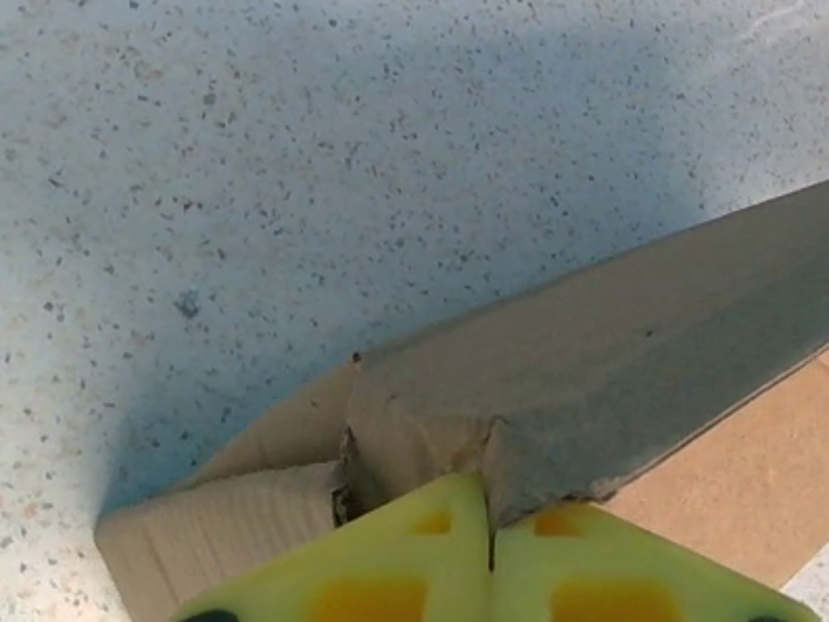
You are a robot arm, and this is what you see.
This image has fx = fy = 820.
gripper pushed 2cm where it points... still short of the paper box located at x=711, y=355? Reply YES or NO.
YES
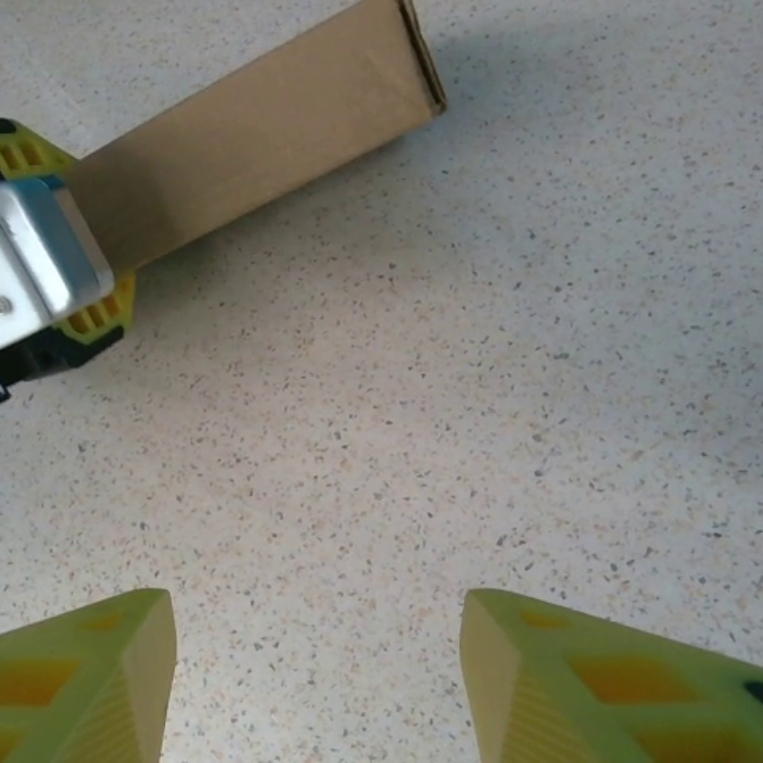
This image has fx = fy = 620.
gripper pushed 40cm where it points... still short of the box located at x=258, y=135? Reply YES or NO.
NO
